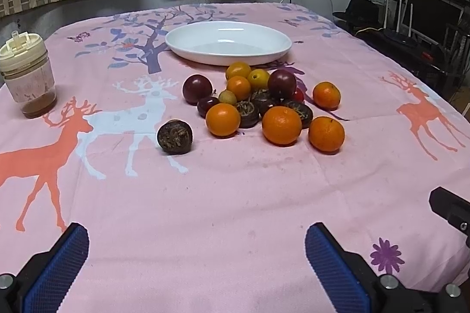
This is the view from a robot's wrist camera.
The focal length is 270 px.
If a person has spotted the dark wrinkled fruit at column 174, row 136, is looking rightward in the picture the right advice for finding the yellow fruit at column 258, row 77?

Yes

In a horizontally flipped copy of this image, which side of the yellow fruit at column 258, row 77 would the dark wrinkled fruit at column 174, row 136 be on, left or right?

Right

If the robot was trying to centre the jar at column 23, row 58, did its aim overshoot to the left?

No

